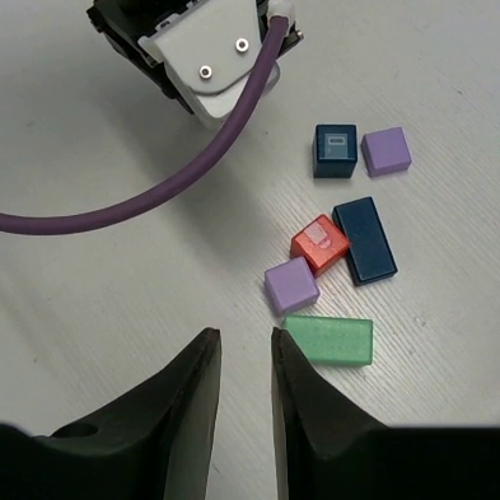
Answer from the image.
To get the green block at (335, 341) farther from the gripper, should someone slide it right or left in the camera image?
=> Right.
Suppose two grippers wait at opposite side edges of the image. Which one, right or left, has the longer reach to the green block at (335, 341)?
=> Left.
Scanning this image left to right, as in English, would you reach the dark blue cube at (335, 139) before or after the centre?
=> After.
Measuring x from the photo's centre, increasing to the left, is the purple block at (386, 152)'s horizontal error positive or negative?
=> Negative.
